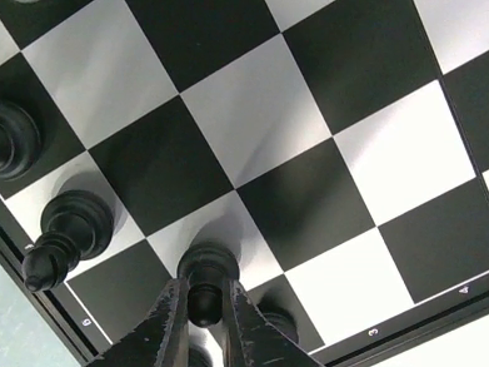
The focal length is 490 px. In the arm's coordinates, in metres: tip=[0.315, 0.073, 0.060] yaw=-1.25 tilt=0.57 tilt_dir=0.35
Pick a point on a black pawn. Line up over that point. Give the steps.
Black pawn: pixel (208, 271)
Going straight down, the gripper lands at: (206, 276)
Error right in the image ≈ 0.001 m
Error up in the image ≈ 0.000 m
Image right, in the arm's axes = (cos(yaw), sin(yaw)) = (cos(-1.25), sin(-1.25)) = (0.315, -0.949)
Image up, in the arm's axes = (-sin(yaw), cos(yaw)) = (0.949, 0.315)
Move = error right × image right + error up × image up = 0.001 × (0.315, -0.949) + 0.000 × (0.949, 0.315) = (0.000, -0.001) m
New position = tip + move = (0.315, 0.073) + (0.000, -0.001) = (0.315, 0.072) m
Distance to move = √(0.000² + (-0.001)²) = 0.001 m
Lined up already (within 0.02 m)? 0.001 < 0.02, so yes
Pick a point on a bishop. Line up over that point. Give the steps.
Bishop: pixel (69, 234)
Going straight down, the gripper lands at: (206, 276)
Error right in the image ≈ -0.041 m
Error up in the image ≈ 0.016 m
Image right, in the arm's axes = (cos(yaw), sin(yaw)) = (cos(-1.25), sin(-1.25)) = (0.315, -0.949)
Image up, in the arm's axes = (-sin(yaw), cos(yaw)) = (0.949, 0.315)
Move = error right × image right + error up × image up = -0.041 × (0.315, -0.949) + 0.016 × (0.949, 0.315) = (0.002, 0.044) m
New position = tip + move = (0.315, 0.073) + (0.002, 0.044) = (0.317, 0.117) m
Distance to move = √(0.002² + 0.044²) = 0.044 m
Lined up already (within 0.02 m)? 0.044 ≥ 0.02, so no
